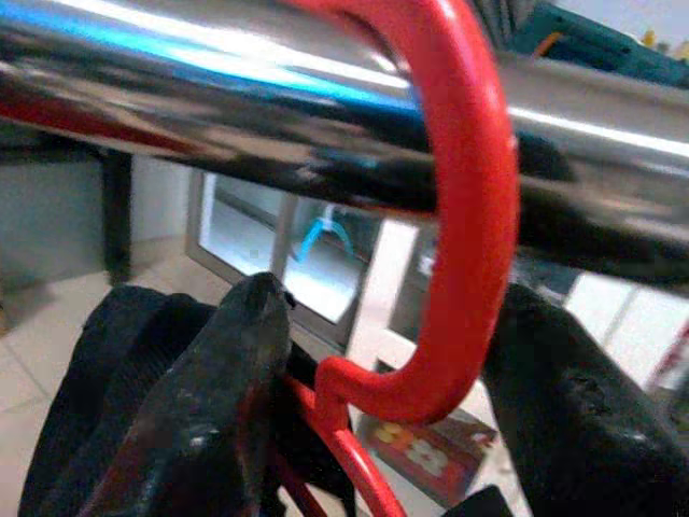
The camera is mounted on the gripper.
How far back from the lens is the surface at (155, 428)? Answer: 5.8cm.
Which is nearest the camera out of the surface at (420, 415) and the surface at (662, 349)? Answer: The surface at (420, 415).
What's the depth of the surface at (446, 83) in this frame? Answer: 5.4cm.
Please tell me the depth of the surface at (446, 484) as seen from the camera. Answer: 86.4cm.
How much distance lies between the surface at (446, 484) and the surface at (446, 83), point to point? Answer: 96.3cm.
What's the distance to the surface at (479, 257) from the camera position? Answer: 5.5cm.
